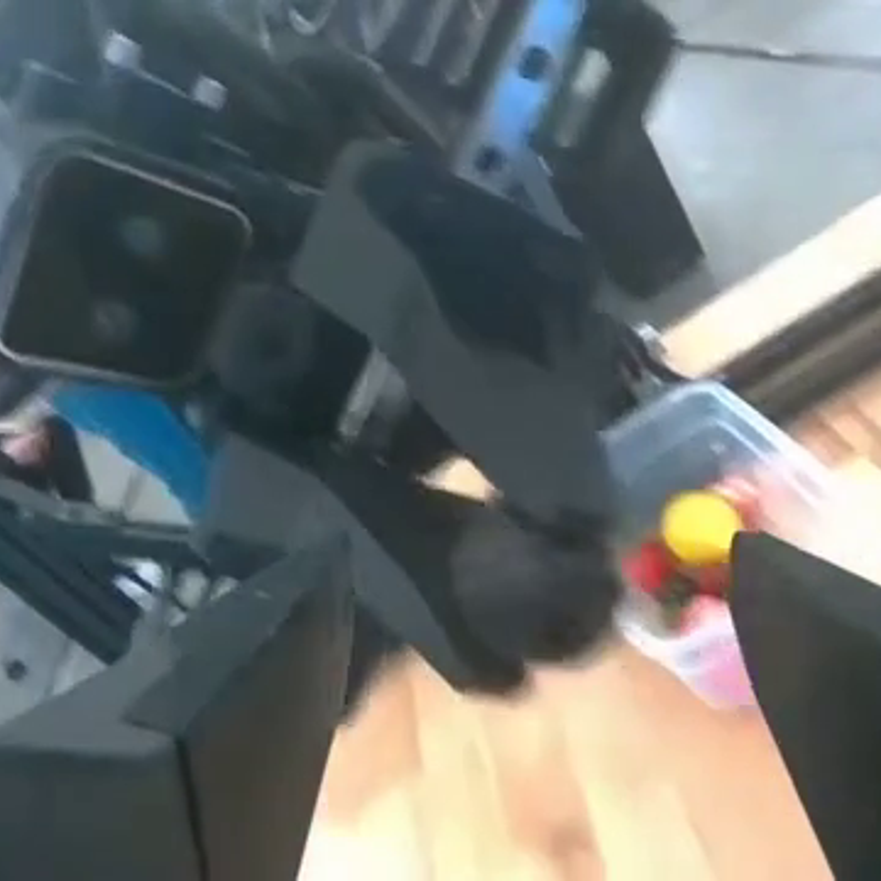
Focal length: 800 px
<question>what depth is the tupperware at 706,466 at
1: 0.211 m
2: 0.134 m
3: 0.521 m
4: 0.332 m</question>
<answer>3</answer>
<question>In the left-right direction, how far is the berry at 522,588 from the fingers?</question>
<answer>Left by 0.006 m.</answer>
<question>left/right distance from the fingertips to the tupperware at 706,466
1: left by 0.132 m
2: right by 0.132 m</question>
<answer>2</answer>
<question>At what distance from the camera does the berry at 522,588 appear?
1: 0.111 m
2: 0.066 m</question>
<answer>1</answer>
